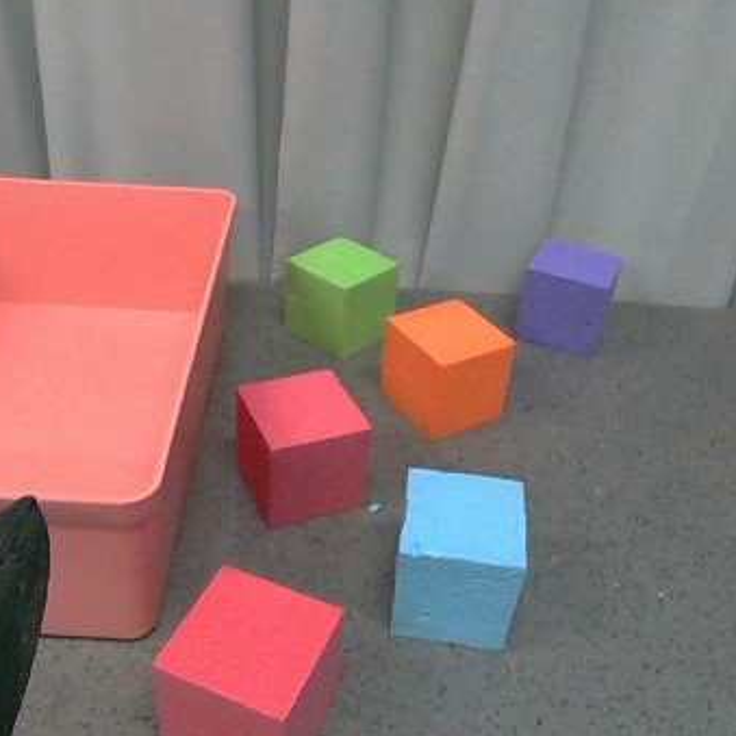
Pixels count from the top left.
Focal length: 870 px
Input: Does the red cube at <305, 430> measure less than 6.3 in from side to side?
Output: Yep
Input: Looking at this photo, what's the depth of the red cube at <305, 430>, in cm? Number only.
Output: 47
